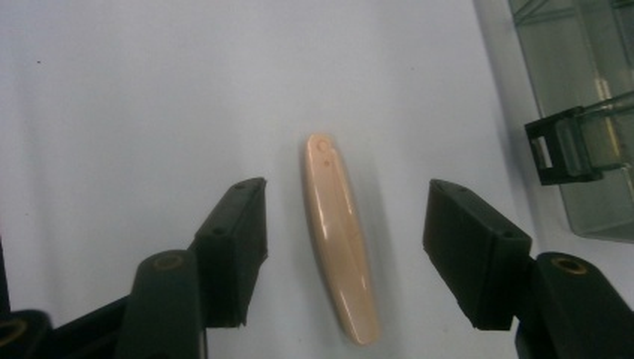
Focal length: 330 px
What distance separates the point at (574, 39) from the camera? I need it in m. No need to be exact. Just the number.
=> 0.11
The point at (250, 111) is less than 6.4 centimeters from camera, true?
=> no
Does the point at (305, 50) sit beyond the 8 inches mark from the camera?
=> no
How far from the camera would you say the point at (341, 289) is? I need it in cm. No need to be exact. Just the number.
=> 12
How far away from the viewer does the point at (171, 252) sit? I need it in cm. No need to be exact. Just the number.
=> 7
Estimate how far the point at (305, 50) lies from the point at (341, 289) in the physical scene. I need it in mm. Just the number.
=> 98
